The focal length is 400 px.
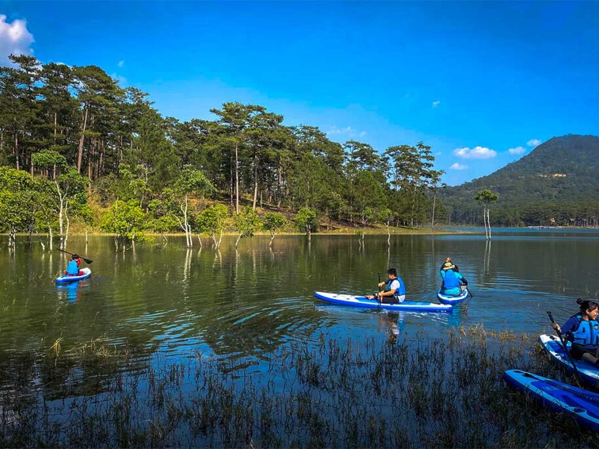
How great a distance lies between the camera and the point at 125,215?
42.4 m

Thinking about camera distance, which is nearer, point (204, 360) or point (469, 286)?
point (204, 360)

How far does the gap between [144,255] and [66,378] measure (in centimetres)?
3104

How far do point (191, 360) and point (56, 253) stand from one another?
33.8 m

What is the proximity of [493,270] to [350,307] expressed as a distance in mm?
19451

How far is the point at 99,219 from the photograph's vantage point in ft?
211

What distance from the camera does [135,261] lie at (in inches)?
1331

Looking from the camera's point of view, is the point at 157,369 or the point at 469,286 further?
the point at 469,286

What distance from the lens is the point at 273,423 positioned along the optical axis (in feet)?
25.0

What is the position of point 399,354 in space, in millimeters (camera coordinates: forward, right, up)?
(11587, 2869, -3725)

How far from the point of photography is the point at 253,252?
4490 cm

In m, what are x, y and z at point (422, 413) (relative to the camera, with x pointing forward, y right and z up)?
(8.14, 2.48, -3.82)

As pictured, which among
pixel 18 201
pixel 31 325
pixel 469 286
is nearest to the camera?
pixel 31 325

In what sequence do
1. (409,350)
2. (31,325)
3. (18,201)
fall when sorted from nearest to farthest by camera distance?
(409,350) → (31,325) → (18,201)

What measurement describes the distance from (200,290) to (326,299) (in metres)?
7.24

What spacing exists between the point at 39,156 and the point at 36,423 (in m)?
40.0

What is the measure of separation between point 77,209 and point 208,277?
30.3 metres

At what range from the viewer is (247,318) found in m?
16.2

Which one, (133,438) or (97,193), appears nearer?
(133,438)

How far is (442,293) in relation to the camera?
19708 millimetres

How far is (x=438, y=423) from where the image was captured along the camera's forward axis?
778 centimetres

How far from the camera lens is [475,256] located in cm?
4540

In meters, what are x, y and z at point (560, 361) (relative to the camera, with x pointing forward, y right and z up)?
(10.47, 6.74, -3.55)
